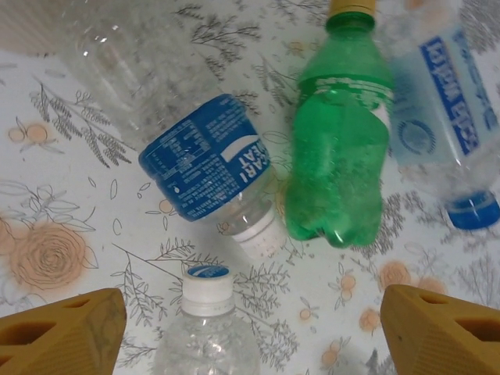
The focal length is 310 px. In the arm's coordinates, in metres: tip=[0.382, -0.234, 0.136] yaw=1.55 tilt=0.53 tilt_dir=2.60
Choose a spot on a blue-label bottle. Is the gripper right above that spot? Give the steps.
Blue-label bottle: at (207, 164)
Going straight down, the gripper lands at: (202, 241)
Gap right in the picture ≈ -0.005 m
Gap up in the picture ≈ 0.047 m
Picture right, in the arm's axes = (cos(yaw), sin(yaw)) = (cos(1.55), sin(1.55)) = (0.021, 1.000)
Picture up, in the arm's axes = (-sin(yaw), cos(yaw)) = (-1.000, 0.021)
Move = gap right * picture right + gap up * picture up = -0.005 * (0.021, 1.000) + 0.047 * (-1.000, 0.021) = (-0.047, -0.004) m
Goal = tip + move = (0.382, -0.234) + (-0.047, -0.004) = (0.335, -0.238) m
Distance to move = sqrt((-0.047)^2 + (-0.004)^2) = 0.047 m
Lined up (within 0.02 m)? 0.047 >= 0.02, so no
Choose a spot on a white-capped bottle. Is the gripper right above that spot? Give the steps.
White-capped bottle: at (207, 329)
Going straight down, the gripper lands at: (202, 241)
Gap right in the picture ≈ -0.004 m
Gap up in the picture ≈ -0.043 m
Picture right, in the arm's axes = (cos(yaw), sin(yaw)) = (cos(1.55), sin(1.55)) = (0.021, 1.000)
Picture up, in the arm's axes = (-sin(yaw), cos(yaw)) = (-1.000, 0.021)
Move = gap right * picture right + gap up * picture up = -0.004 * (0.021, 1.000) + (-0.043) * (-1.000, 0.021) = (0.043, -0.005) m
Goal = tip + move = (0.382, -0.234) + (0.043, -0.005) = (0.425, -0.239) m
Distance to move = sqrt(0.043^2 + (-0.005)^2) = 0.043 m
Lined up (within 0.02 m)? 0.043 >= 0.02, so no
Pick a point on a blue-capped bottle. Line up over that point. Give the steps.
Blue-capped bottle: at (445, 102)
Going straight down, the gripper lands at: (202, 241)
Gap right in the picture ≈ 0.143 m
Gap up in the picture ≈ 0.086 m
Picture right, in the arm's axes = (cos(yaw), sin(yaw)) = (cos(1.55), sin(1.55)) = (0.021, 1.000)
Picture up, in the arm's axes = (-sin(yaw), cos(yaw)) = (-1.000, 0.021)
Move = gap right * picture right + gap up * picture up = 0.143 * (0.021, 1.000) + 0.086 * (-1.000, 0.021) = (-0.083, 0.145) m
Goal = tip + move = (0.382, -0.234) + (-0.083, 0.145) = (0.299, -0.089) m
Distance to move = sqrt((-0.083)^2 + 0.145^2) = 0.167 m
Lined up before the move (within 0.02 m)? 0.167 >= 0.02, so no
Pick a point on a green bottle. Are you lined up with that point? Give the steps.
Green bottle: at (340, 156)
Going straight down, the gripper lands at: (202, 241)
Gap right in the picture ≈ 0.073 m
Gap up in the picture ≈ 0.053 m
Picture right, in the arm's axes = (cos(yaw), sin(yaw)) = (cos(1.55), sin(1.55)) = (0.021, 1.000)
Picture up, in the arm's axes = (-sin(yaw), cos(yaw)) = (-1.000, 0.021)
Move = gap right * picture right + gap up * picture up = 0.073 * (0.021, 1.000) + 0.053 * (-1.000, 0.021) = (-0.051, 0.074) m
Goal = tip + move = (0.382, -0.234) + (-0.051, 0.074) = (0.331, -0.160) m
Distance to move = sqrt((-0.051)^2 + 0.074^2) = 0.090 m
Lined up (within 0.02 m)? 0.090 >= 0.02, so no
